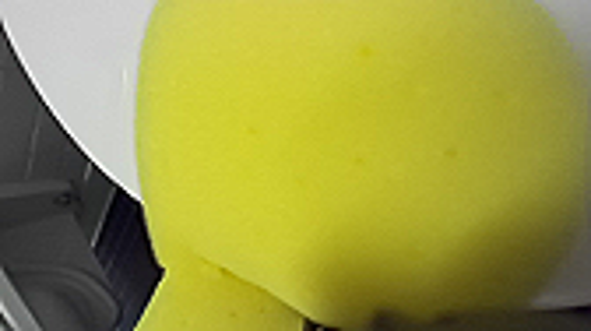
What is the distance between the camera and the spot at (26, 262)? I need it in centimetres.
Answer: approx. 76.0 cm
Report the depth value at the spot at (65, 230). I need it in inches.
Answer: approx. 34.0 in
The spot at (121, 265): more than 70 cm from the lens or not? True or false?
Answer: true
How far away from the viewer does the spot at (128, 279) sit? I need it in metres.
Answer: approx. 1.058 m
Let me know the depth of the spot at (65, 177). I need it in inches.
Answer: approx. 33.1 in
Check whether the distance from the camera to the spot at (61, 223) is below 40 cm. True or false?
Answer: false
